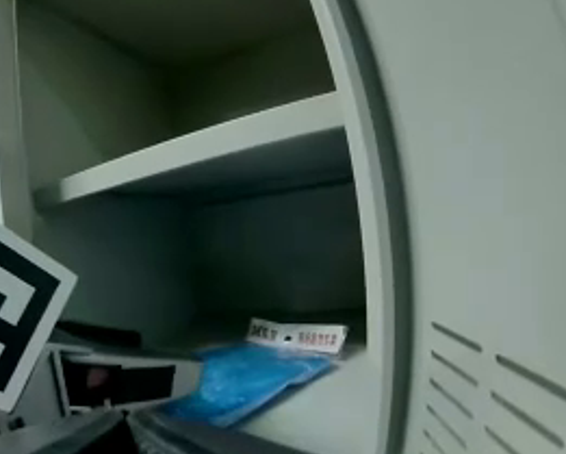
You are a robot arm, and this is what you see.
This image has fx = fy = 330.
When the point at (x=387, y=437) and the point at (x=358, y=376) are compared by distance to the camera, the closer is the point at (x=387, y=437).
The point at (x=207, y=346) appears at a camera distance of 40.3 cm.
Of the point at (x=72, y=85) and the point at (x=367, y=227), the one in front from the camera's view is the point at (x=367, y=227).
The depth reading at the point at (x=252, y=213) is 58.4 cm.
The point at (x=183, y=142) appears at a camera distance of 21.3 cm.
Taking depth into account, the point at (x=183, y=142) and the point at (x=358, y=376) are 25.4 cm apart.
